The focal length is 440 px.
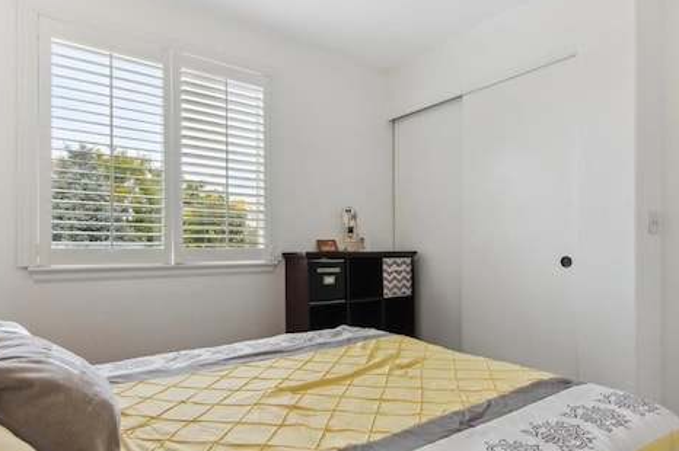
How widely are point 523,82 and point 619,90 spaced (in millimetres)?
621

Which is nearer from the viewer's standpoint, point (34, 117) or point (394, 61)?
point (34, 117)

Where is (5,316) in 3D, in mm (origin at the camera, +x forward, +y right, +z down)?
(2187, -1635, 450)

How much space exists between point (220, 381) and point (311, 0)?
229 cm

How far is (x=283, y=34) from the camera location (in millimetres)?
3181

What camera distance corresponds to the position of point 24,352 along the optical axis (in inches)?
37.7

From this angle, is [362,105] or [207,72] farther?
[362,105]

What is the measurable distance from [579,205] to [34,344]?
2456mm

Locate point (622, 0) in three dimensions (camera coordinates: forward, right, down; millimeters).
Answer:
(2243, 1441, -1138)

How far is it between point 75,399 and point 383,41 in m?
3.06

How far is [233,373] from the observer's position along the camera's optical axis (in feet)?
5.29

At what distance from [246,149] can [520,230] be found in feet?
6.11

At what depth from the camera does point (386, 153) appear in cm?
374

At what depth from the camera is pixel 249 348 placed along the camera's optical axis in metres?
1.95

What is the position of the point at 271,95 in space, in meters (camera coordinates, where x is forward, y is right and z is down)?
(3.12, -0.46, -0.90)

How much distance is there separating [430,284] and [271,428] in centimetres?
245

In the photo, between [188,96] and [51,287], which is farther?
[188,96]

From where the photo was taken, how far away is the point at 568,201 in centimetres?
247

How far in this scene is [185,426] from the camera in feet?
3.75

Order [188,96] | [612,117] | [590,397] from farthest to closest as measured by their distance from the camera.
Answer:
[188,96] → [612,117] → [590,397]

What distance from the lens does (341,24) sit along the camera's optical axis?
9.96 ft

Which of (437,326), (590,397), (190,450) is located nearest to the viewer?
(190,450)

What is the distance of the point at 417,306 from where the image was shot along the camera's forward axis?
3.51 metres
